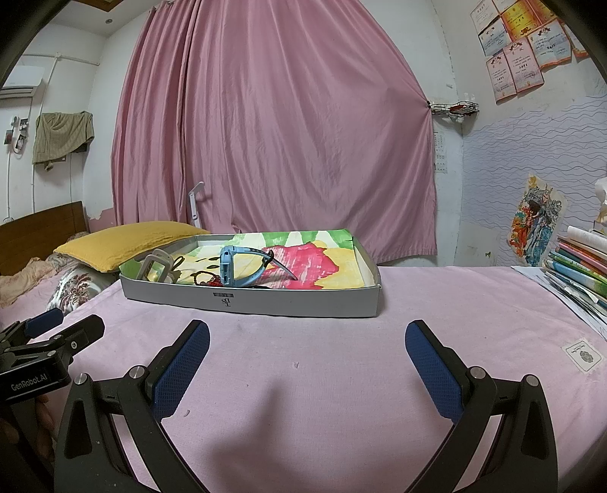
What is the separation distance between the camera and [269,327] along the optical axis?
22.4cm

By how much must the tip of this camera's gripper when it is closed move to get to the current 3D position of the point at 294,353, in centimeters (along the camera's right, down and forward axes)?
(-1.0, 4.7, 5.9)

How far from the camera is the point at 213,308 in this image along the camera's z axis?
24.4 cm

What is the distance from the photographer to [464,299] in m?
0.255

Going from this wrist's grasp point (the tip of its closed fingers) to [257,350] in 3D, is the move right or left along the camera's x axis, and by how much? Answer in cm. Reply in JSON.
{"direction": "left", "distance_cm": 4.3}

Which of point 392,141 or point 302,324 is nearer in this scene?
point 302,324

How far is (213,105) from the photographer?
123.8 centimetres

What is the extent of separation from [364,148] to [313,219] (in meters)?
0.517

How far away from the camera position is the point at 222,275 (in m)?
0.280

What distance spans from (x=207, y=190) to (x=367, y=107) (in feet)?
3.787

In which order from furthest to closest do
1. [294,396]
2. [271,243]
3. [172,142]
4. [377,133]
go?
[172,142], [377,133], [271,243], [294,396]

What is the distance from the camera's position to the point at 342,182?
4.227 ft

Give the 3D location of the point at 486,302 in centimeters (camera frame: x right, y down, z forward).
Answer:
(24.4, 6.2, 23.9)

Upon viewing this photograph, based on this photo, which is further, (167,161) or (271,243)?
(167,161)

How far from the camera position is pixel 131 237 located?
601mm

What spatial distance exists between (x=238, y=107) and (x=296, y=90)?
1.283 feet

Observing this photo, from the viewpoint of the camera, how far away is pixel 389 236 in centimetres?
133.7

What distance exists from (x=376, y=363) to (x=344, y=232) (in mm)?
312

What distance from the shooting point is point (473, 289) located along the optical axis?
279 mm

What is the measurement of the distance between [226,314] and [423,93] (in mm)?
1578

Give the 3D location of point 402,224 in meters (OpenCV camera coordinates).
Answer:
(0.583, -0.187, 1.307)

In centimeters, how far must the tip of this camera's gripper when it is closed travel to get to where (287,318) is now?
11.4

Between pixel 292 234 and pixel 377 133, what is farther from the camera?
pixel 377 133

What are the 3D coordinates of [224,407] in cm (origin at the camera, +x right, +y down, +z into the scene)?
(-5.5, 10.4, 12.8)

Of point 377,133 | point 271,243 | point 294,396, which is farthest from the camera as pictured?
point 377,133

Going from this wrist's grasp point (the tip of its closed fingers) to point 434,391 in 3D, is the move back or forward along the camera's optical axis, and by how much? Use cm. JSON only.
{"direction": "back", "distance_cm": 5.9}

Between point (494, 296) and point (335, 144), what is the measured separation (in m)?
1.199
